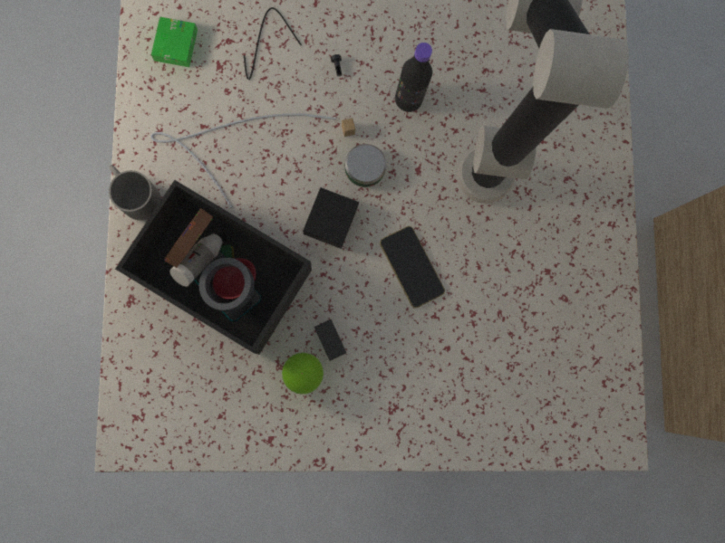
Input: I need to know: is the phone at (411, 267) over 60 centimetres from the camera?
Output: yep
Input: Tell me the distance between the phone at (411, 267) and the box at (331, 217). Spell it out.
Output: nineteen centimetres
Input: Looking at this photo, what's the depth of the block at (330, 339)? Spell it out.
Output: one hundred forty-two centimetres
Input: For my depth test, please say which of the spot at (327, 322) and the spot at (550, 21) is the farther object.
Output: the spot at (327, 322)
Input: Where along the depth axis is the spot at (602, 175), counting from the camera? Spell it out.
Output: one hundred fifty-two centimetres
